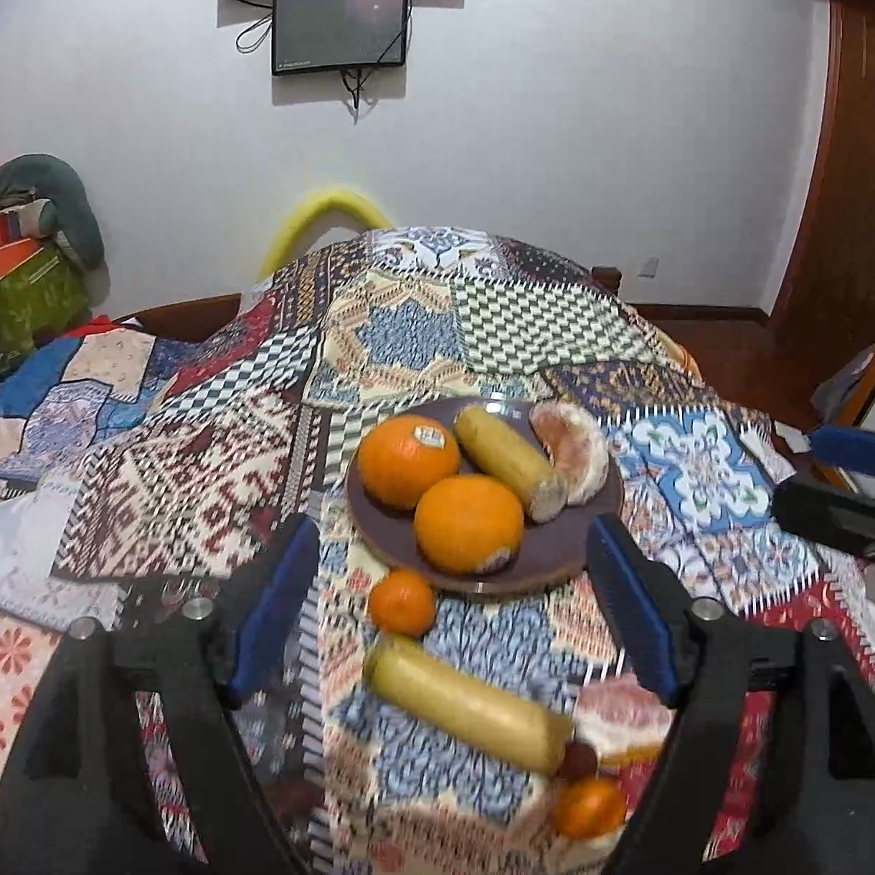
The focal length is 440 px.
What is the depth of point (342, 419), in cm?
38.6
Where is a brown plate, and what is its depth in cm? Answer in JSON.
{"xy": [551, 556], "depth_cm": 25.7}
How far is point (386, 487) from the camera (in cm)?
27.2
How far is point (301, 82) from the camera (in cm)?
101.6
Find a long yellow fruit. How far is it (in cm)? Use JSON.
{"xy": [495, 721], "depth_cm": 16.1}
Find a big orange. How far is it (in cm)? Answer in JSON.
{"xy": [407, 452], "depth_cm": 27.0}
